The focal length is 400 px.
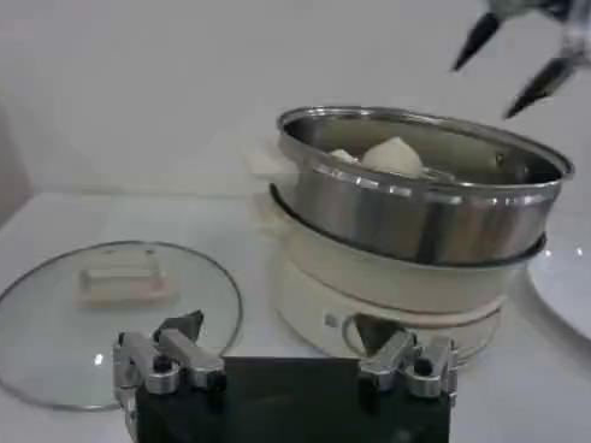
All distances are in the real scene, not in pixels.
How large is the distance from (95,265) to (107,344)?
0.09 meters

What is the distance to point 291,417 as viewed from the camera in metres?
0.11

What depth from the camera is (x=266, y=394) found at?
0.393ft

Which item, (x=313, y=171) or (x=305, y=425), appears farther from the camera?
(x=313, y=171)

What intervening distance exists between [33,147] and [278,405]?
75.3 cm

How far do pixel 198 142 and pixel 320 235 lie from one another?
1.404 ft

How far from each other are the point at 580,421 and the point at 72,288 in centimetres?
57.1

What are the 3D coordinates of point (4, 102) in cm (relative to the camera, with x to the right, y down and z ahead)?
(-49.6, -20.2, 63.2)

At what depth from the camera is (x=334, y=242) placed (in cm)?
35.7

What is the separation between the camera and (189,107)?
677mm

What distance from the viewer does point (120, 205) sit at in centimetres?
69.7

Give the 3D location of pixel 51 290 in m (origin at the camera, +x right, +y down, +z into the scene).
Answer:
(-0.306, 0.087, 0.470)

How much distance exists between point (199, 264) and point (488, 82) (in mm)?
591

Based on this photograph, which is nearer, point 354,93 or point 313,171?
point 313,171

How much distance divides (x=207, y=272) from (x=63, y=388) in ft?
0.75

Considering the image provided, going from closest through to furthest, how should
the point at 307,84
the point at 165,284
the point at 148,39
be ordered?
the point at 165,284 < the point at 148,39 < the point at 307,84

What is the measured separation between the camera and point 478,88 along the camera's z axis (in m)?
0.73

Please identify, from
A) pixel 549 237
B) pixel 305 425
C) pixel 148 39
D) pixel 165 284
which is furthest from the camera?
pixel 549 237

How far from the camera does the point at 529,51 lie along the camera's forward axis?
711 millimetres

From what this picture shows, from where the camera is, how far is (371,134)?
53.7 cm

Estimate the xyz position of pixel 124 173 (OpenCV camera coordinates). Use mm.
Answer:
(-321, -89, 720)

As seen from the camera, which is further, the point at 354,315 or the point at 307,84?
the point at 307,84

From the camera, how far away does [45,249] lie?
0.55 metres
